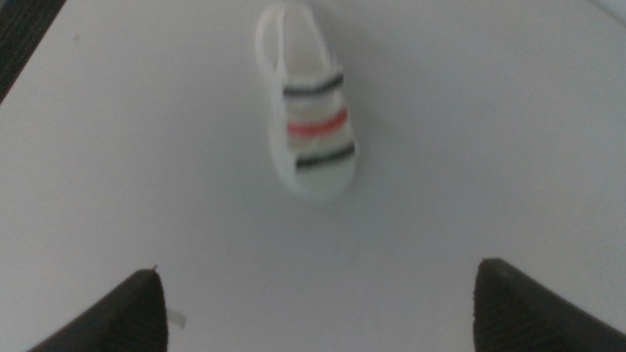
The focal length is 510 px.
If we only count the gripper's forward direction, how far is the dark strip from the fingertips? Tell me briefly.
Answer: 9.2 inches from the fingertips.
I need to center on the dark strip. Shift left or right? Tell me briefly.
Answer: left
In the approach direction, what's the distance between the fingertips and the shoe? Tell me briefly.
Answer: 9.1 inches or so.
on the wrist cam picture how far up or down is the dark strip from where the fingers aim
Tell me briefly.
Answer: Move 1.0 inches up.
